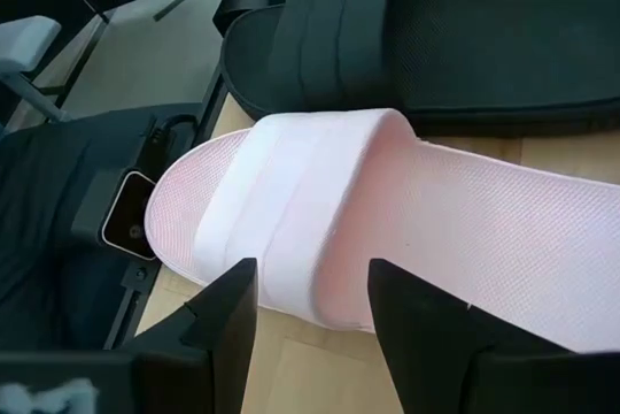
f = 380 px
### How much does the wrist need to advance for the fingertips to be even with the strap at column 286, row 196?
2.2 in

